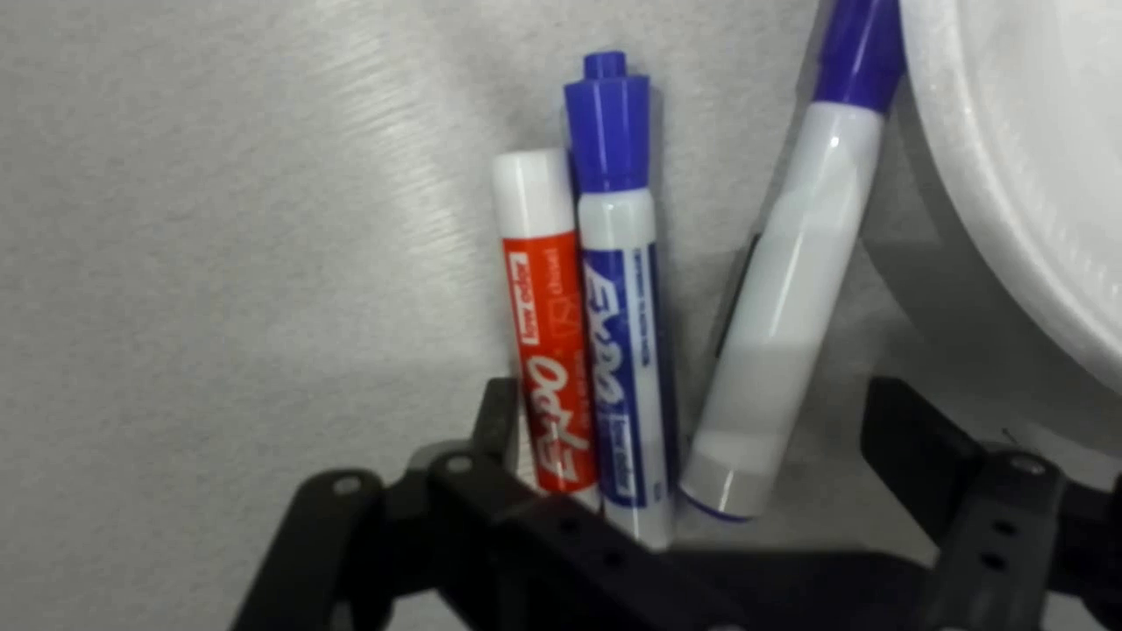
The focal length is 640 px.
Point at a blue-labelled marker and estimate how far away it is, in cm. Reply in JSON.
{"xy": [621, 350], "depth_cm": 14.5}
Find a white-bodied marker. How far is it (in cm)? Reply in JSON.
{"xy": [793, 264], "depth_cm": 13.7}
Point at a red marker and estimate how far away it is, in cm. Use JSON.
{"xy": [547, 350], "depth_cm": 14.7}
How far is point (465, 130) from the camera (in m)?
0.154
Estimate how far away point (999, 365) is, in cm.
15.4
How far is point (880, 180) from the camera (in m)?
0.146
